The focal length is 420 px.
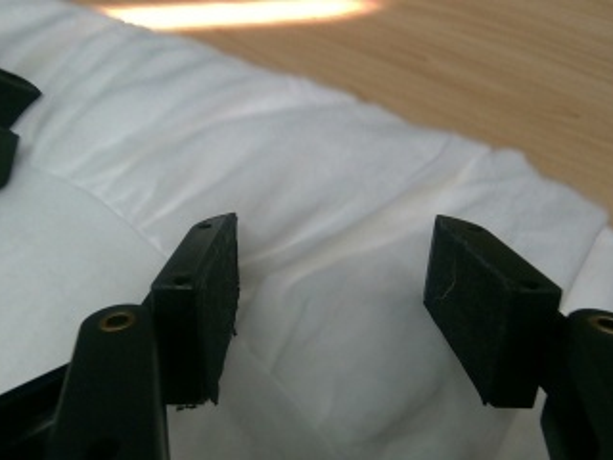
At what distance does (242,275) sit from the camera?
0.425 feet

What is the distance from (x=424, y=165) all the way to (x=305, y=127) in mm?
54

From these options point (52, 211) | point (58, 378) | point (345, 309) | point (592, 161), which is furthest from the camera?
point (592, 161)

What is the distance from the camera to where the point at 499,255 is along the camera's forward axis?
0.263 feet

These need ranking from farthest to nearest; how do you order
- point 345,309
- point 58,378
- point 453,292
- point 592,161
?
point 592,161
point 345,309
point 453,292
point 58,378

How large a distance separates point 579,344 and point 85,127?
0.18 m

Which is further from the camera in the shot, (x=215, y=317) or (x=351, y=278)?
(x=351, y=278)

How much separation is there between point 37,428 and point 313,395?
5.7 centimetres

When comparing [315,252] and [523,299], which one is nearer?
[523,299]

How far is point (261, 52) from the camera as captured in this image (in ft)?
0.93

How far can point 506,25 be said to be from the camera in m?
0.31

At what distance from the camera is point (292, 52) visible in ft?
0.93

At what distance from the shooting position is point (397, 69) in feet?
0.90

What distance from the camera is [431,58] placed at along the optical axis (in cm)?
28.3

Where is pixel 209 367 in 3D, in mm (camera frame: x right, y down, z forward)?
(-18, 25, 75)

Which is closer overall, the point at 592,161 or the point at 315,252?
the point at 315,252

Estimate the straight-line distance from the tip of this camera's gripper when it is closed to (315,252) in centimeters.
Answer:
2.7

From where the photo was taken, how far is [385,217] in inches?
6.12

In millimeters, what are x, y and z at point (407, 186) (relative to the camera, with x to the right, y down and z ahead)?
(40, -17, 167)

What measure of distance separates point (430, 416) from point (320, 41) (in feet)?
0.86

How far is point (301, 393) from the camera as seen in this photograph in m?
0.10

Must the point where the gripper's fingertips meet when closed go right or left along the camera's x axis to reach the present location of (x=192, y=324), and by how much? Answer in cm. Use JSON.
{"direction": "left", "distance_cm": 2.4}

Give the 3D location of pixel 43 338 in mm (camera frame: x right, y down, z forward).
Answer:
(-74, 31, 114)

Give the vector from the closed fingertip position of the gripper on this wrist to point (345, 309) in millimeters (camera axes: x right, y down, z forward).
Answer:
(6, 16, 7)

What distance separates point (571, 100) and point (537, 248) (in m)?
0.15

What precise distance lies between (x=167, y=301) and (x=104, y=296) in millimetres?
68

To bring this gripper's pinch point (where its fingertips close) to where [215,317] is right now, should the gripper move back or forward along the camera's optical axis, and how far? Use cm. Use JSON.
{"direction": "back", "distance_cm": 3.2}
